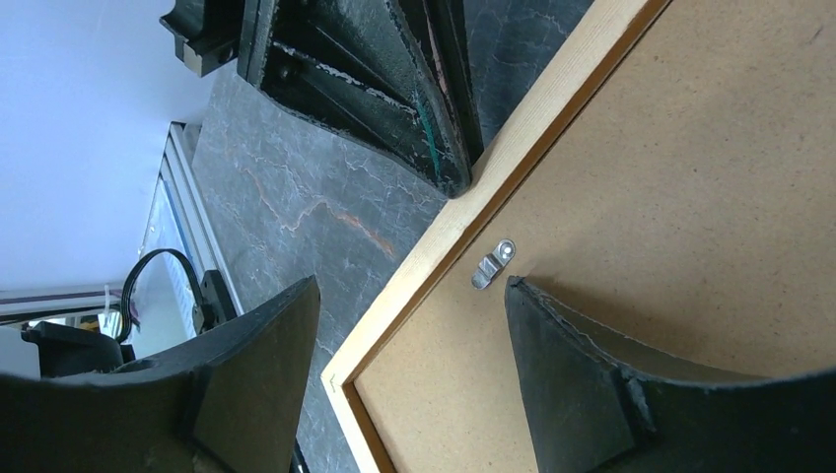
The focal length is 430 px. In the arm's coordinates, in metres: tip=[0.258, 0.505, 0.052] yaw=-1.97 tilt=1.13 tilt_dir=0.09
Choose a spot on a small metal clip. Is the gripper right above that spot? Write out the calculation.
Small metal clip: at (495, 260)
Where the gripper would land: (462, 281)
Gap right in the picture ≈ 0.017 m
Gap up in the picture ≈ 0.009 m
Picture right, in the arm's axes = (cos(yaw), sin(yaw)) = (cos(-1.97), sin(-1.97)) = (-0.389, -0.921)
Picture up, in the arm's axes = (-sin(yaw), cos(yaw)) = (0.921, -0.389)
Move = gap right × picture right + gap up × picture up = 0.017 × (-0.389, -0.921) + 0.009 × (0.921, -0.389) = (0.002, -0.019) m
Target = tip + move = (0.258, 0.505) + (0.002, -0.019) = (0.260, 0.486) m
Distance to move = √(0.002² + (-0.019)²) = 0.019 m
Lined up (within 0.02 m)? 0.019 < 0.02, so yes
